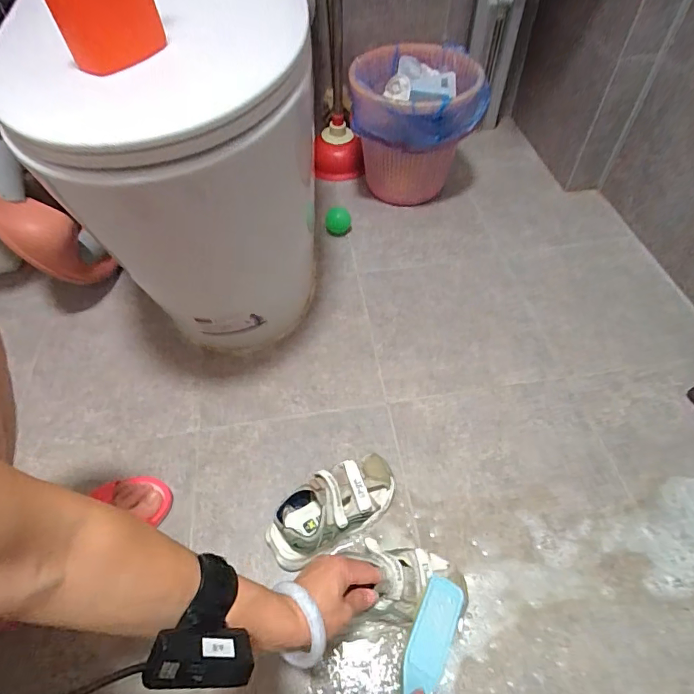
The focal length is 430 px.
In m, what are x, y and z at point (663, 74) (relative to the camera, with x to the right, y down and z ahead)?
(0.561, -0.484, 0.760)

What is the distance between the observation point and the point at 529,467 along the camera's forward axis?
610mm

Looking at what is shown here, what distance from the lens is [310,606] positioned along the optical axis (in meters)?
0.39

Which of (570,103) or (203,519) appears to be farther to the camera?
(570,103)

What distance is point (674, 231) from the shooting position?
2.618 ft

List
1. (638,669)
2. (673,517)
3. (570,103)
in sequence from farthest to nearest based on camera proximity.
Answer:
(570,103) > (673,517) > (638,669)

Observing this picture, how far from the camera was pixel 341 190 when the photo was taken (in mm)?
1025

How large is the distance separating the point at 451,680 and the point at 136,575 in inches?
14.78

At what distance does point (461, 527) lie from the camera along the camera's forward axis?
571 mm

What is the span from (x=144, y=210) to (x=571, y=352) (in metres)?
0.68

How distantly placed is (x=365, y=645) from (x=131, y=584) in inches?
12.58

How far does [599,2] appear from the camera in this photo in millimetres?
831

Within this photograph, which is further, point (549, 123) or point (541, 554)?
point (549, 123)

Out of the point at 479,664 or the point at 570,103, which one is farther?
the point at 570,103

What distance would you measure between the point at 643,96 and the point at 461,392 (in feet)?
2.19

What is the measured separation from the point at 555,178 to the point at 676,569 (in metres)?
0.85

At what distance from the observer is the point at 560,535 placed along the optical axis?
0.56m

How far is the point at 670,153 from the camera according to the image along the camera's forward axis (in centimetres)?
78.7

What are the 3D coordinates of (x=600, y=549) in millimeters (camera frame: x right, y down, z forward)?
(322, 257, 546)

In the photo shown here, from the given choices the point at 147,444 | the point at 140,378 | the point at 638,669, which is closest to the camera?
the point at 638,669

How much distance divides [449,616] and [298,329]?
0.50m

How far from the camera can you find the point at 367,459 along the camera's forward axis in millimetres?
590

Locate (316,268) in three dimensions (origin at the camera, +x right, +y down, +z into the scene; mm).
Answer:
(-64, -163, 892)
